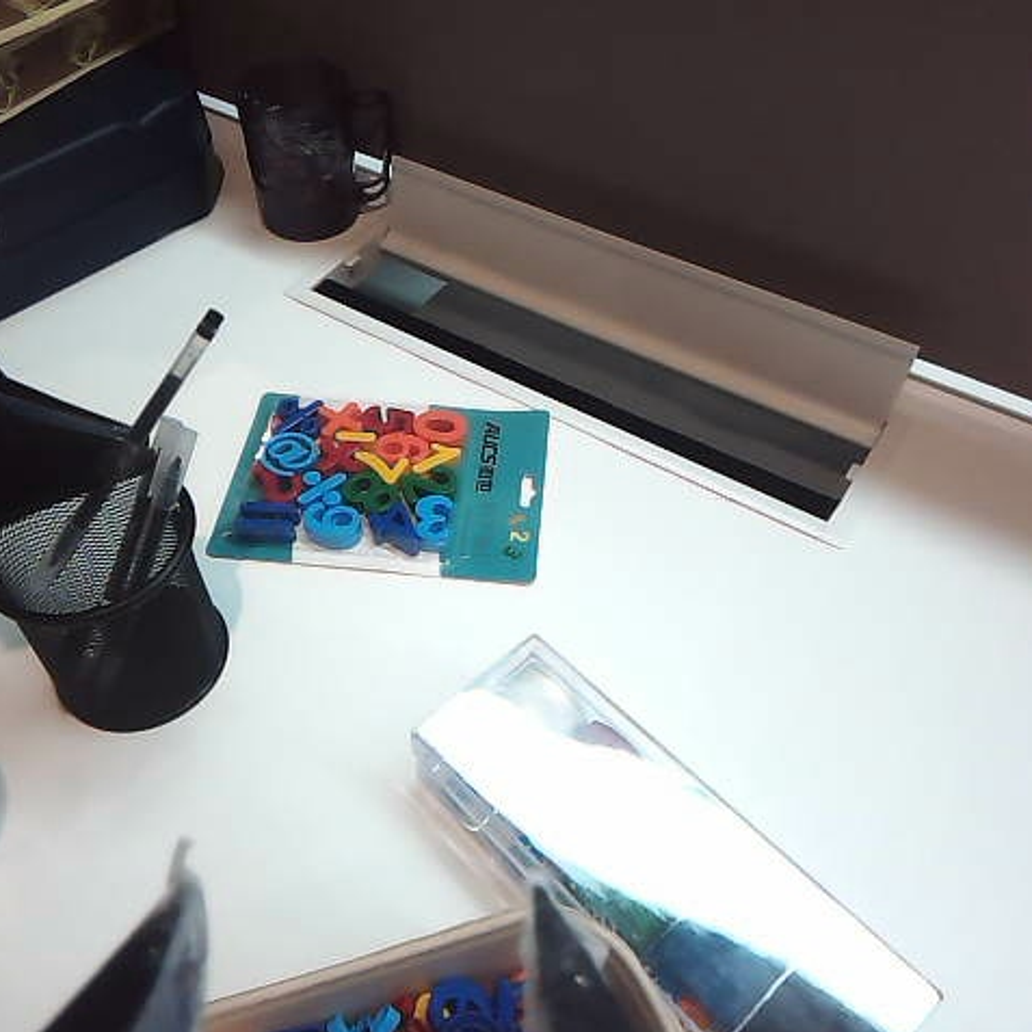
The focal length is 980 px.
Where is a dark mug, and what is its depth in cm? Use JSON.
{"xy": [306, 124], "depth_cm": 65.9}
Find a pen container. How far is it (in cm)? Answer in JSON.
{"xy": [124, 626], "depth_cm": 40.4}
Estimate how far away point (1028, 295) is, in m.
0.53
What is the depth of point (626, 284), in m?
0.63
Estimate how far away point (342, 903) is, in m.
0.41
